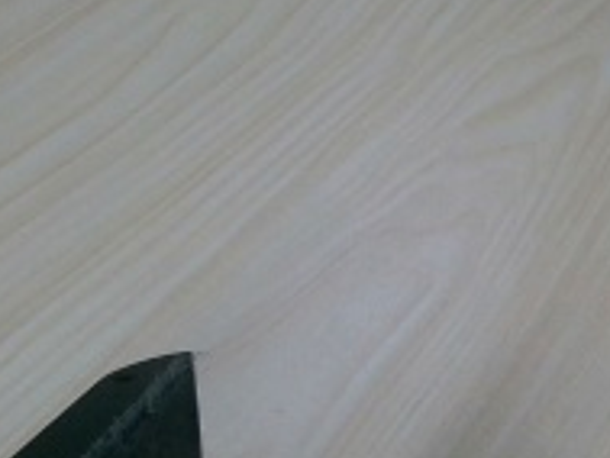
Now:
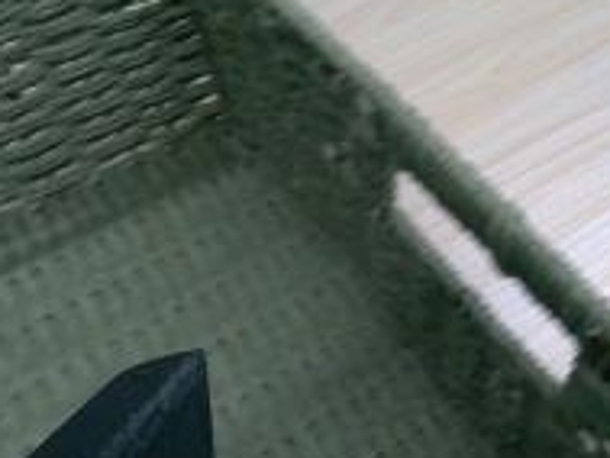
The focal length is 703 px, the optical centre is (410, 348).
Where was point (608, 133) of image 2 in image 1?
[24, 198]
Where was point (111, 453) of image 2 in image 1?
on the gripper
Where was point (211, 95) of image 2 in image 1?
out of view
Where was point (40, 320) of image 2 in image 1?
out of view
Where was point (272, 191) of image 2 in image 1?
out of view
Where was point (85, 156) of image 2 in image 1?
out of view
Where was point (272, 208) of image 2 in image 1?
out of view
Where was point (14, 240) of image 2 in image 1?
out of view
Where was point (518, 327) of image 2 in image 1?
out of view
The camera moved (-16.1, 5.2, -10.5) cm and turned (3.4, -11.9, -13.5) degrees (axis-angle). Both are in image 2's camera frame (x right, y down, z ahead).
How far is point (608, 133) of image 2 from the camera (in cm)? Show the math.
In image 1: (24, 198)
Lens distortion: small
With the camera's turn undone = (24, 198) rotated by (-3.4, 11.9, 13.5) degrees = (235, 189)
Shift in x = 235 - 608 = -373 px
Pixels from centre = 235 - 410 = -175 px
Depth = (focal length * move right - pixels from centre * move ahead) / shift = (703 * (-16.1) - (-175) * (-10.5)) / (-373) = (-11318.3 - 1837.5) / (-373) = -13155.8 / (-373) = 35.3 cm
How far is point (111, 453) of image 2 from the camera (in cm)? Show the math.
In image 1: it moves with the camera, so can't triangulate
Depth by eye ~ 7.2 cm
